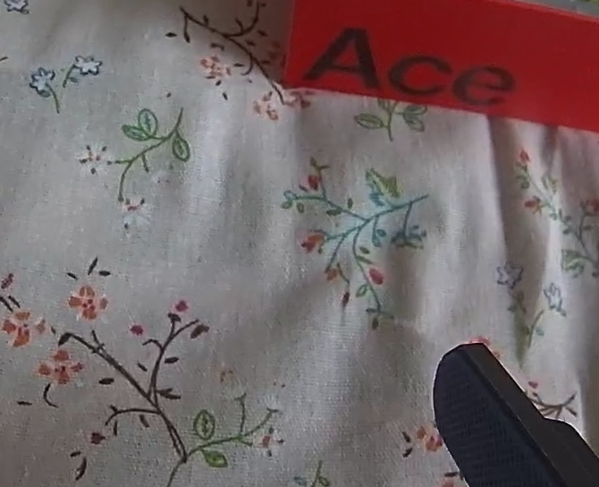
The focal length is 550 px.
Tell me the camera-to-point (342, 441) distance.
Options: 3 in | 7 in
7 in
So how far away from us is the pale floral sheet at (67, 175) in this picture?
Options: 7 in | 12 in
7 in
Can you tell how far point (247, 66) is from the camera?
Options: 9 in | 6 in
9 in
